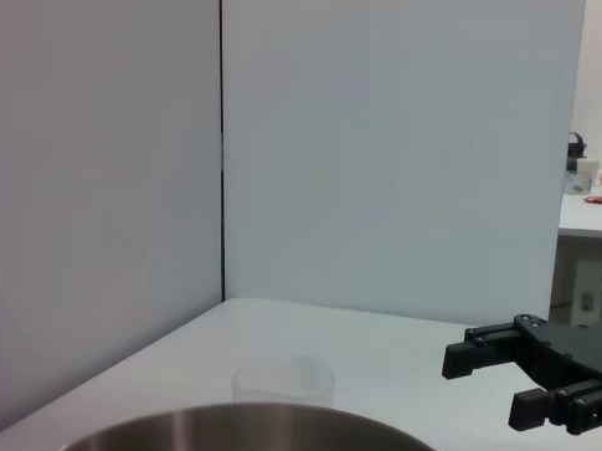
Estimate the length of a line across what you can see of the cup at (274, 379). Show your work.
Physical span ≈ 6.9 cm
Edges: (232, 377), (334, 382)
Apparent span = √((334 − 232)² + (382 − 377)²) = 102 px
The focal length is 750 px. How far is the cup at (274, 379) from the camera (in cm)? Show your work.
Distance = focal length × physical span ÷ apparent span = 750 × 6.9 ÷ 102 = 50.7 cm
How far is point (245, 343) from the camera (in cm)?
79.8
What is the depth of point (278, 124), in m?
0.877
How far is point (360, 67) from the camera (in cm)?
83.5
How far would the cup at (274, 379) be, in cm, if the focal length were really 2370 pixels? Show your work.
Distance = focal length × physical span ÷ apparent span = 2370 × 6.9 ÷ 102 = 160.3 cm
